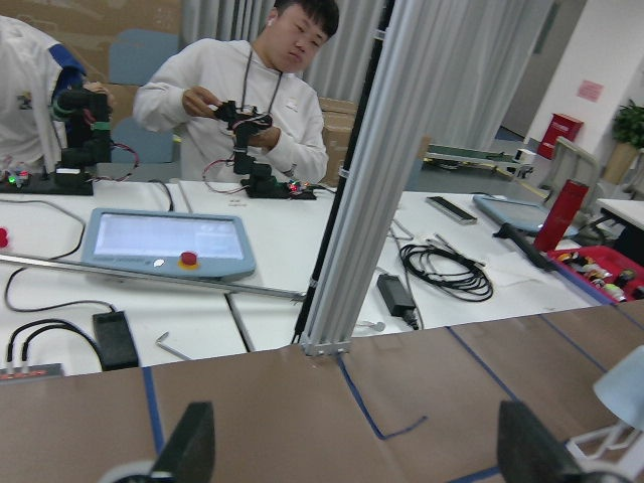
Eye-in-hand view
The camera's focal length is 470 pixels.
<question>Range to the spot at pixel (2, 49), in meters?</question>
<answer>1.100</answer>
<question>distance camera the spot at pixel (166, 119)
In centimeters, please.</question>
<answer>135.6</answer>
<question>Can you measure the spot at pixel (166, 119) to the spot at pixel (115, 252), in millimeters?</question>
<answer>669</answer>
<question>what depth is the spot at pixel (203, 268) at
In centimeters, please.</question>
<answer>83.2</answer>
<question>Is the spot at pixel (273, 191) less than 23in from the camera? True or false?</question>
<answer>False.</answer>
